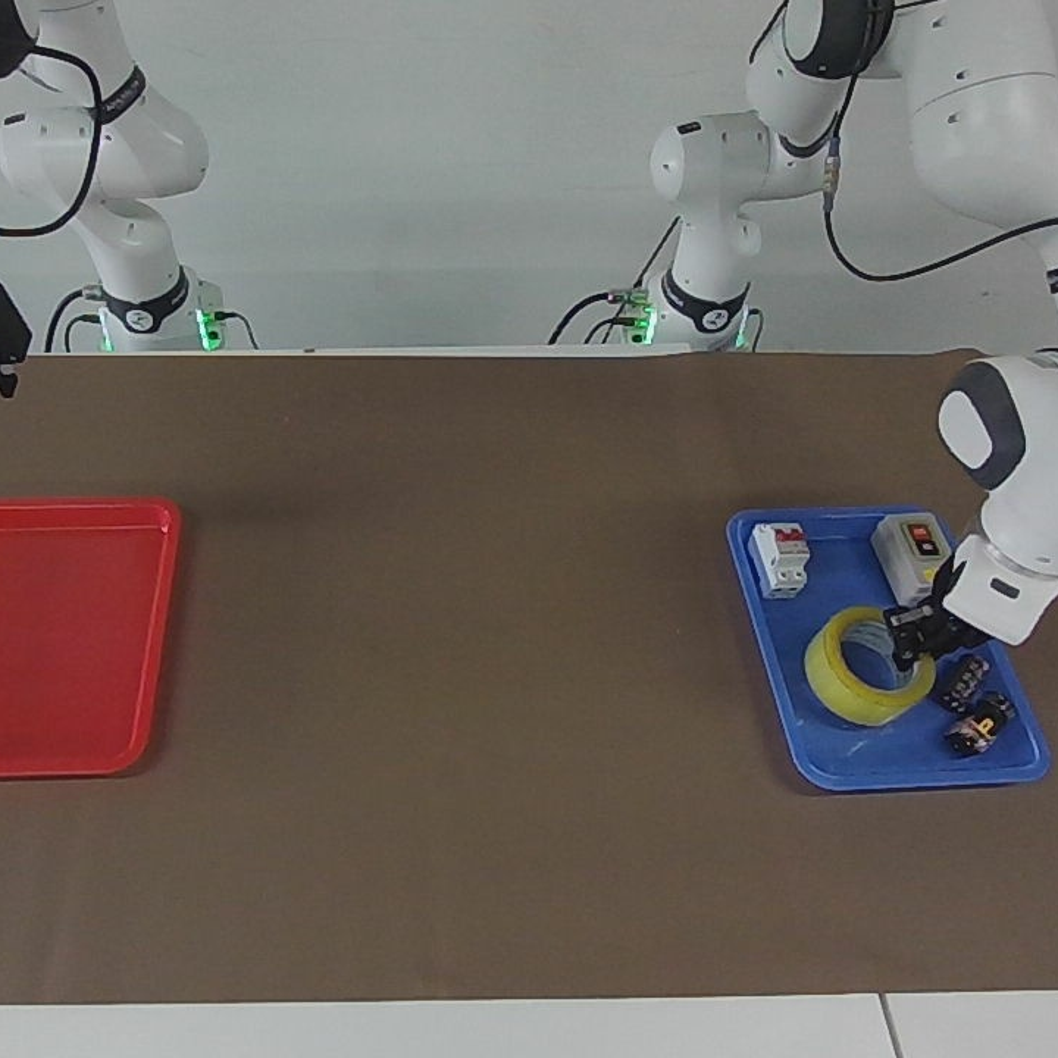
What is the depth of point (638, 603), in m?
1.022
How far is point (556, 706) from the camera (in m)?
0.947
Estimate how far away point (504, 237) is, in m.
1.843
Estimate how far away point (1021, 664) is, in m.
0.961
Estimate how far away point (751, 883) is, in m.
0.846
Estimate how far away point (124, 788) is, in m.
0.884
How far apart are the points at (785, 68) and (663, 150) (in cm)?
18.1
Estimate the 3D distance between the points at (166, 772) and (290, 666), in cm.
16.2
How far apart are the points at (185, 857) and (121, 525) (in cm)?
40.1
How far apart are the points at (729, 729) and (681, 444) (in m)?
0.392
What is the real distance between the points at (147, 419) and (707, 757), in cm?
79.4
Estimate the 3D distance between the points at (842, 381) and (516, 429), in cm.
45.9
